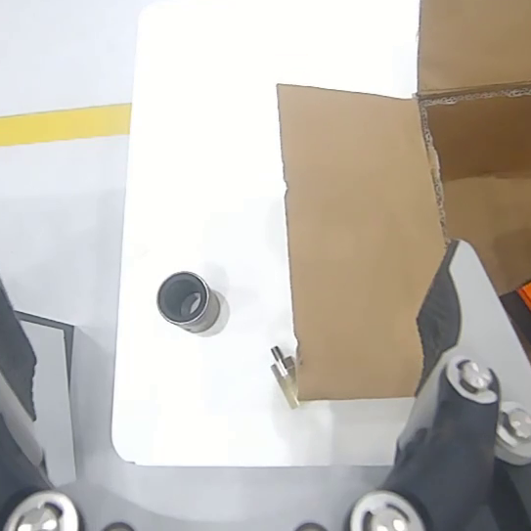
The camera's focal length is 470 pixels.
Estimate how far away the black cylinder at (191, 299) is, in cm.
44.3
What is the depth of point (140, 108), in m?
0.604
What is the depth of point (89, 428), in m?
1.065
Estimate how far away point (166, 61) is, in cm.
62.3
